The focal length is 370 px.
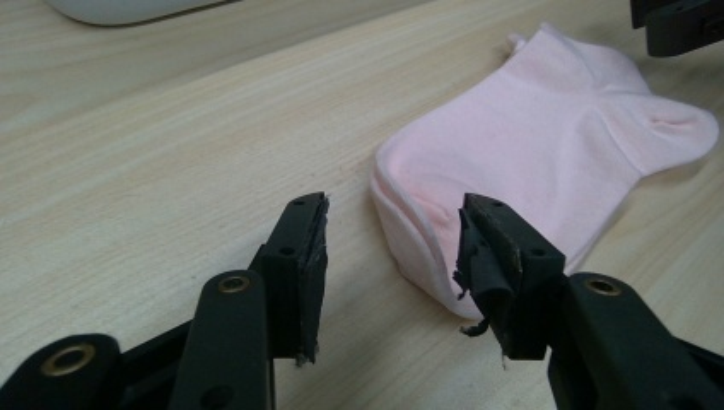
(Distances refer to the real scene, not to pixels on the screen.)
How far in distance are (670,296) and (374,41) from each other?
17.2 centimetres

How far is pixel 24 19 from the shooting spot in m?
0.16

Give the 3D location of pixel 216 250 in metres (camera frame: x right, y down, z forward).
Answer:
(-0.049, 0.015, 0.123)

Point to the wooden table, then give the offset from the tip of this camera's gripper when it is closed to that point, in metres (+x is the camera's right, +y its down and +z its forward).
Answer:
(171, 128), offset (-0.084, -0.037, 0.030)

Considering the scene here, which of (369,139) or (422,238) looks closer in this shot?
(422,238)

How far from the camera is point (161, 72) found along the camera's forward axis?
15.7cm

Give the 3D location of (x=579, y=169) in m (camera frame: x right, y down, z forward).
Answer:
(0.091, -0.015, 0.155)

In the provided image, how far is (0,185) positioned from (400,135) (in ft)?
0.45

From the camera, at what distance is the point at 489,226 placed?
82mm

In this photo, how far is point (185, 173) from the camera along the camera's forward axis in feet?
0.44

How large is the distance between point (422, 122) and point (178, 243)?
9.9cm

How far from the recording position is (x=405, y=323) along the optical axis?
12.1 centimetres

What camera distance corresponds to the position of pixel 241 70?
0.542 feet

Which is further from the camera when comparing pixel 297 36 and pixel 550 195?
pixel 297 36

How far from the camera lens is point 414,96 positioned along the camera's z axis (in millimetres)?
175

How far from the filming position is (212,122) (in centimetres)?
14.9

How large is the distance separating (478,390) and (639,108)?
0.15 meters

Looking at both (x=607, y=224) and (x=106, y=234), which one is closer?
(x=106, y=234)
